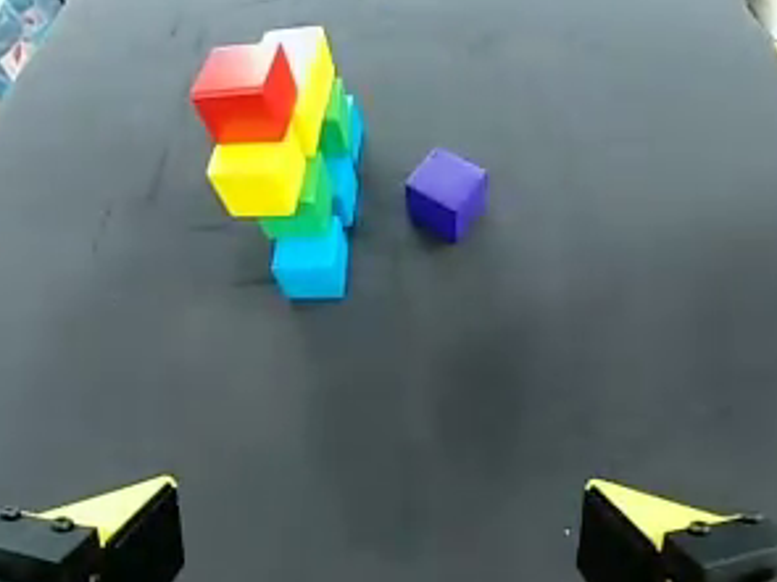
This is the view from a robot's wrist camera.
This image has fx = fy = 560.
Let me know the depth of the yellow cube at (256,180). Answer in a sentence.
In this image, the depth of the yellow cube at (256,180) is roughly 21.2 cm.
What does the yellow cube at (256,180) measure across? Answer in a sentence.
To grasp the yellow cube at (256,180), the gripper must open about 3.7 cm.
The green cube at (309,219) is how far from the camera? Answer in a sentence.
Relative to the camera, the green cube at (309,219) sits at a depth of 24.8 cm.
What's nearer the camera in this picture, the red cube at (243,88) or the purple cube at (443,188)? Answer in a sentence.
In the comparison between the red cube at (243,88) and the purple cube at (443,188), the closer to the camera is the red cube.
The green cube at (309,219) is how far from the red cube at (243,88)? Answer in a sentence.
Going straight from the red cube at (243,88) to the green cube at (309,219) covers 7.3 cm.
